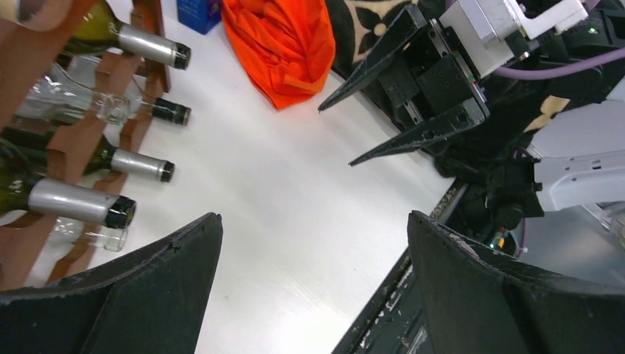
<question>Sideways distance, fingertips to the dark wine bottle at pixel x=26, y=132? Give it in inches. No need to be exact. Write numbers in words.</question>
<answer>Left by eleven inches</answer>
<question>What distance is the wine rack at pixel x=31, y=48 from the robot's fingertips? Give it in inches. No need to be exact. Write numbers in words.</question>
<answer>Nine inches</answer>
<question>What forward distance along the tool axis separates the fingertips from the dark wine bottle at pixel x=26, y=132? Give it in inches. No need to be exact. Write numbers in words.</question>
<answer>Six inches</answer>
